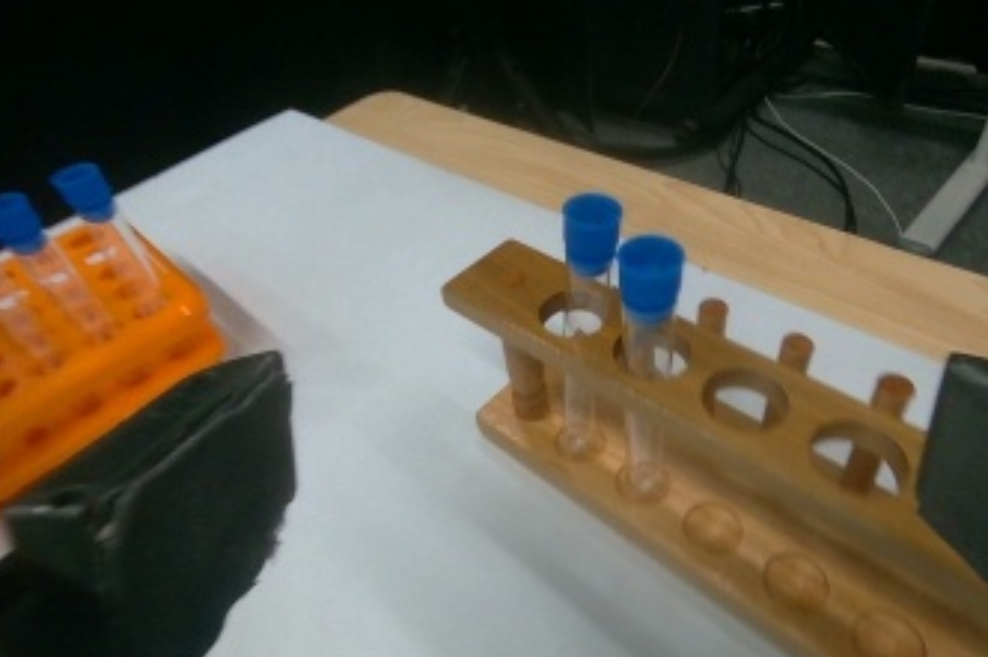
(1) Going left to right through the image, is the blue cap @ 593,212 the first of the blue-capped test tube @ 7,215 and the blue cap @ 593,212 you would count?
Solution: no
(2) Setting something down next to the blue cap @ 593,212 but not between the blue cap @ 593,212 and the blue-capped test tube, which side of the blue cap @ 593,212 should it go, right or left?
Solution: right
